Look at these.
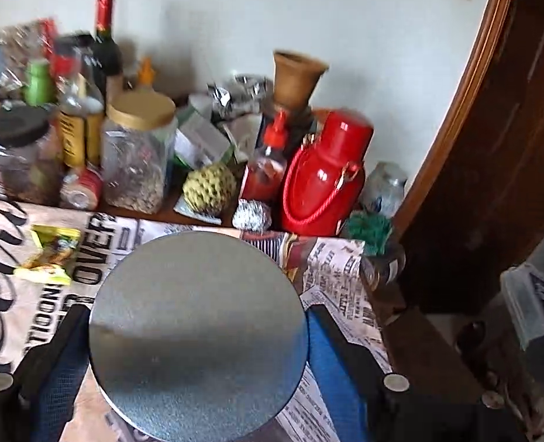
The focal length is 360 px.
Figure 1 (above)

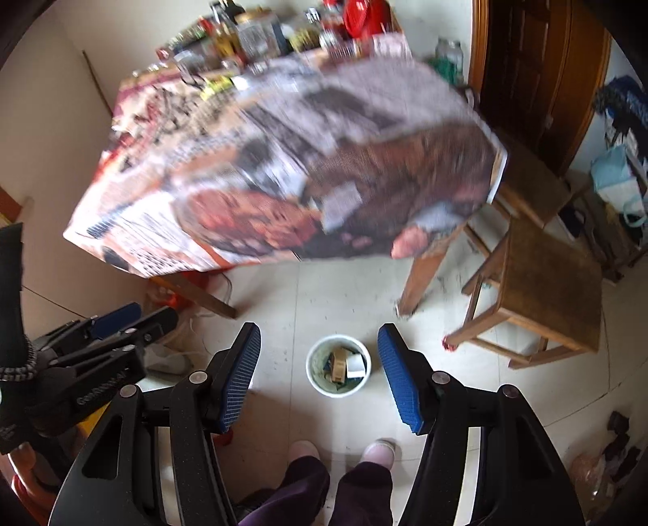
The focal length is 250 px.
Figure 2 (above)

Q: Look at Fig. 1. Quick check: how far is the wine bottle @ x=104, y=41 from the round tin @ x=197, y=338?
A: 52.5cm
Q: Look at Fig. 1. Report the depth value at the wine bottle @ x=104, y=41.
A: 45.7cm
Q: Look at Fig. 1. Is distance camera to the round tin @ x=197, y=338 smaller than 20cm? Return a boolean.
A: true
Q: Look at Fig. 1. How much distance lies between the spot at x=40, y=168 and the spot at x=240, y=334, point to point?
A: 42.9cm
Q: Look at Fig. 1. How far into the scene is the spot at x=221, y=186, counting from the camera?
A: 50.5cm
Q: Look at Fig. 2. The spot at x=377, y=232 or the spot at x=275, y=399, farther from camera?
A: the spot at x=275, y=399
